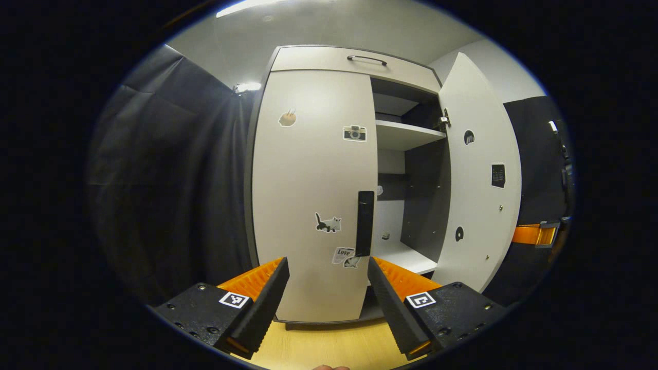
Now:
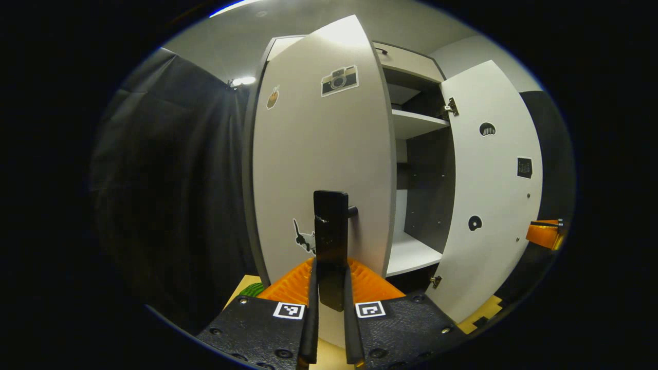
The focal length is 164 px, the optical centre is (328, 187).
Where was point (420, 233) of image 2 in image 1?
[416, 242]
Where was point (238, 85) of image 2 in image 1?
[243, 91]
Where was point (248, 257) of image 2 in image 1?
[245, 260]
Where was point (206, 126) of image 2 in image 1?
[211, 131]
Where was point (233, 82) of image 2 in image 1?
[238, 88]
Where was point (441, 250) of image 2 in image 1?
[436, 259]
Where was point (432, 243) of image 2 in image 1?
[427, 252]
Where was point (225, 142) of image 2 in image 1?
[228, 148]
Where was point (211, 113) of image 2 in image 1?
[216, 118]
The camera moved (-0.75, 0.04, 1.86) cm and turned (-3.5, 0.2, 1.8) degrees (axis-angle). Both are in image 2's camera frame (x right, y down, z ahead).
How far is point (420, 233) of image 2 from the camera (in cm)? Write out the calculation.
Match in image 1: (416, 242)
Lens distortion: too large to triangulate
Depth by eye ~ 51.7 cm
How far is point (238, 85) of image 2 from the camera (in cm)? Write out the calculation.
Match in image 1: (243, 91)
Lens distortion: too large to triangulate
Depth by eye ~ 87.6 cm
